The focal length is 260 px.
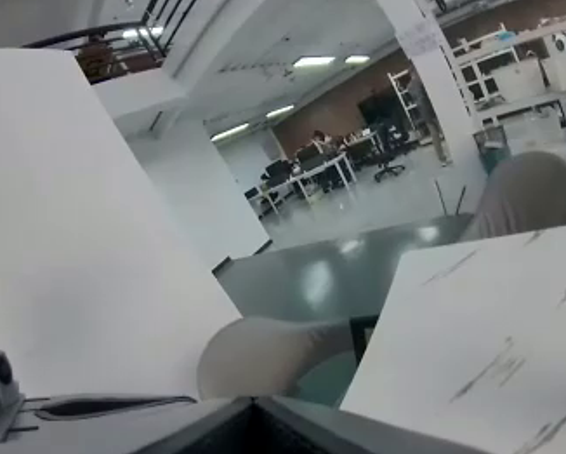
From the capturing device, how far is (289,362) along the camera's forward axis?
2.161 ft

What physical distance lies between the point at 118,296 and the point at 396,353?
37.70 inches

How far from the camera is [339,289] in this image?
7.144 feet

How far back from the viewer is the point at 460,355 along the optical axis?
0.320 m

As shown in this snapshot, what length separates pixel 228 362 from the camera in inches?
21.65

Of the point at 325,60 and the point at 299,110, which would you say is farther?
the point at 299,110

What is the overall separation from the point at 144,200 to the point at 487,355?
1.158 m

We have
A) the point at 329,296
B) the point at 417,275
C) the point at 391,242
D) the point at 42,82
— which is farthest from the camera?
the point at 391,242

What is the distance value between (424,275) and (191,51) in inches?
128.00

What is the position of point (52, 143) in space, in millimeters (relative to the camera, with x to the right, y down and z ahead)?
(-844, -353, 779)

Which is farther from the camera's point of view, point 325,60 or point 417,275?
point 325,60

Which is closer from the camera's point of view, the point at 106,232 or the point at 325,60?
the point at 106,232

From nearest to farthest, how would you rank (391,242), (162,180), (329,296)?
(329,296)
(391,242)
(162,180)

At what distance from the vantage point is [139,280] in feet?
3.071

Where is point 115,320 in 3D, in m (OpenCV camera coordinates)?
(-0.641, 0.344, 0.842)

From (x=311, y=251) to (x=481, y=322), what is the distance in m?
2.841

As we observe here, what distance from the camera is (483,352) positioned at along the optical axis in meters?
0.304

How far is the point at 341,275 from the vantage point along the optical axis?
2373mm

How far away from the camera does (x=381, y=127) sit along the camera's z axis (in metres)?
5.617

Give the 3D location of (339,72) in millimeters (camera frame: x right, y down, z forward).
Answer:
(1262, -3383, 5532)

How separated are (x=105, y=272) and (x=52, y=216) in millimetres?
284

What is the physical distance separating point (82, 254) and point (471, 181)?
2449 millimetres

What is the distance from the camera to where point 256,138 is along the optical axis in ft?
20.160
